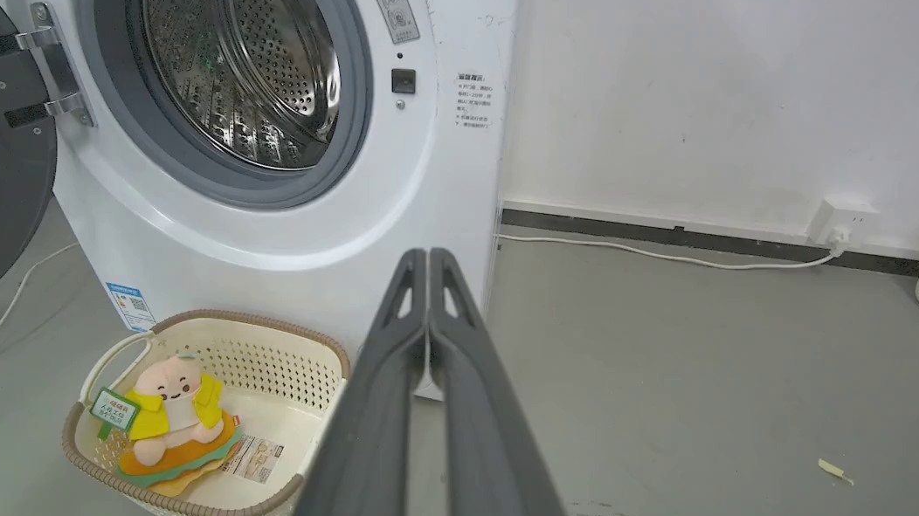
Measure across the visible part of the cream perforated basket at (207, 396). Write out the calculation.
Real span ≈ 25.0 cm
Opposite edges: (159, 515), (241, 314)
Span in the image = √((241 − 159)² + (515 − 314)²) = 217 px
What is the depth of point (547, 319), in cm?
79.4
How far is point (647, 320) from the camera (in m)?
0.786
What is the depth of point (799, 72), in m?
0.724
